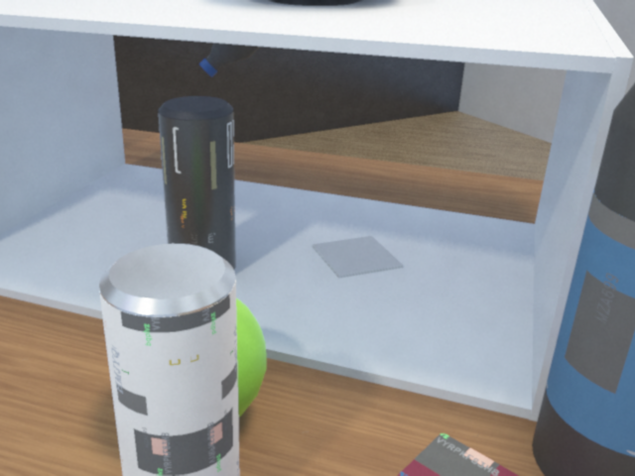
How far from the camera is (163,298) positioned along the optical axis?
0.23 meters

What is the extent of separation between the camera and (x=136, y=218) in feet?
1.94

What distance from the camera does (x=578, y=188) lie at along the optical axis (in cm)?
33.9

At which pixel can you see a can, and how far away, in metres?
(199, 174), 0.447 metres

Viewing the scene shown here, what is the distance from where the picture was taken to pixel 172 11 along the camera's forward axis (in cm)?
40.2

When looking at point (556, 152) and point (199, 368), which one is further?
point (556, 152)

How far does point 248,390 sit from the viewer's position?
0.33 meters

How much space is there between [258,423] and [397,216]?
0.996 ft

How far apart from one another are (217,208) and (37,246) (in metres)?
0.18

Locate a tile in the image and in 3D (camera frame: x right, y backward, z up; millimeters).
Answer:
(356,257), at (32, -533, -16)

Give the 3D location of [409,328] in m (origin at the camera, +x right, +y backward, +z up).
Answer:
(0.063, -0.447, -0.063)

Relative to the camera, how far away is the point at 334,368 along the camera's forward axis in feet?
1.34

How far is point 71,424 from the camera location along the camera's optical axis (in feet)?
1.17

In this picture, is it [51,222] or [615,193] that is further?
[51,222]

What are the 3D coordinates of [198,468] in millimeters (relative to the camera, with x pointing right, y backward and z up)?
(-49, -264, -96)

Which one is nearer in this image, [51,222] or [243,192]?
[51,222]

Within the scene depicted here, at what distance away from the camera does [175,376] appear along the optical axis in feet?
0.79

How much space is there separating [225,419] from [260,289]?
0.22m

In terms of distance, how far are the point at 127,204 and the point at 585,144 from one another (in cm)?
42.8
